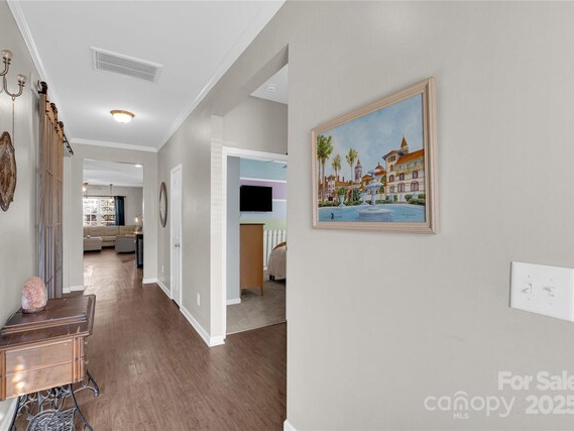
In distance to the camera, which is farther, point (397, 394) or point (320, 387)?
point (320, 387)

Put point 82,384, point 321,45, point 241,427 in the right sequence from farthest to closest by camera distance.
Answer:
point 82,384
point 241,427
point 321,45

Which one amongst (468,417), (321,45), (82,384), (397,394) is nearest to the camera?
(468,417)

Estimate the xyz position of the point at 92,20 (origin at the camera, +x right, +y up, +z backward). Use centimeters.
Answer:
(-133, 133, -198)

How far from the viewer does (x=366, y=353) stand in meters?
1.25

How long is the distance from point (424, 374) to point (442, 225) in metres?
0.52

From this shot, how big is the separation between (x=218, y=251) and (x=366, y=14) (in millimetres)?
2403

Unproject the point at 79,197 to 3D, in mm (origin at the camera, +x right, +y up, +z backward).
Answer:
(-3644, 319, -5078)

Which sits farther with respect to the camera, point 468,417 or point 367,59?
point 367,59

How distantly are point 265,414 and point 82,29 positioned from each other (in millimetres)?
2989

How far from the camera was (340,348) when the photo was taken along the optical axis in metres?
1.39

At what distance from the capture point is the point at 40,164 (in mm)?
2230

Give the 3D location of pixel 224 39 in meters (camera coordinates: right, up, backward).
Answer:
(-0.47, 1.32, -2.21)

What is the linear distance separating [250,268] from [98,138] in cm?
344

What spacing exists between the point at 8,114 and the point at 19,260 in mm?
936

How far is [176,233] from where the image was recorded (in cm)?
442

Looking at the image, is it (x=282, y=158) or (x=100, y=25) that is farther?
(x=282, y=158)

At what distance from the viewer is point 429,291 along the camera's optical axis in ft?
3.32

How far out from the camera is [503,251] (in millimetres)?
823

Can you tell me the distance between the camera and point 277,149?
11.5 feet

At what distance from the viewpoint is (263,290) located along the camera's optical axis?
5.05m

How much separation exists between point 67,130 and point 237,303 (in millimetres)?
3702

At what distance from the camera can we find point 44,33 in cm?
210
